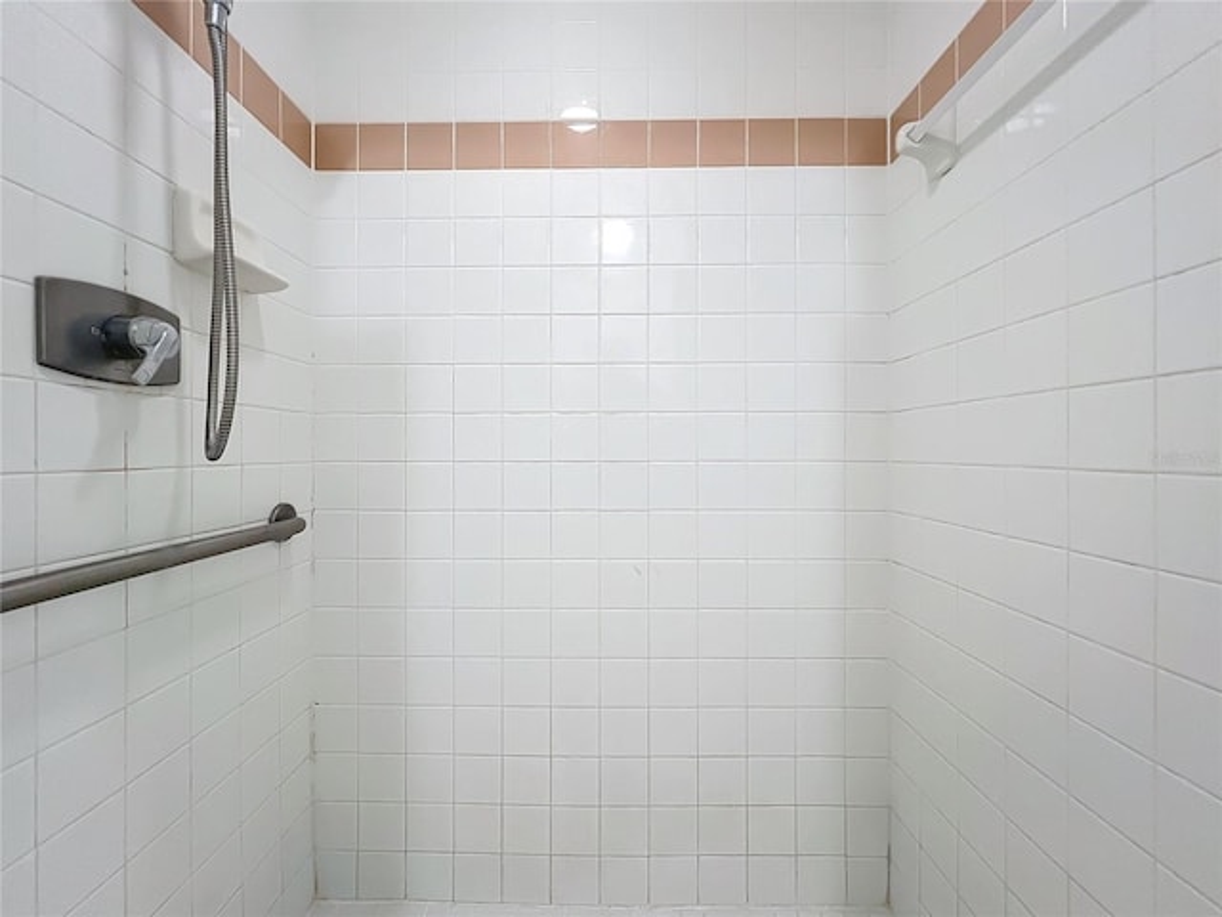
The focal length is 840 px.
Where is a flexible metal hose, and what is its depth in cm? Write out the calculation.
Location: (220, 268)
Endpoints: (220, 27), (220, 455)
Span in the image = 455 - 27 = 428 px
Real span ≈ 62.0 cm
Distance = focal length * real span / span in the image = 840 * 62.0 / 428 = 121.7 cm
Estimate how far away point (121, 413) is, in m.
1.158
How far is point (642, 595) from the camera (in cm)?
176.2
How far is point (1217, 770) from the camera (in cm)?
93.2
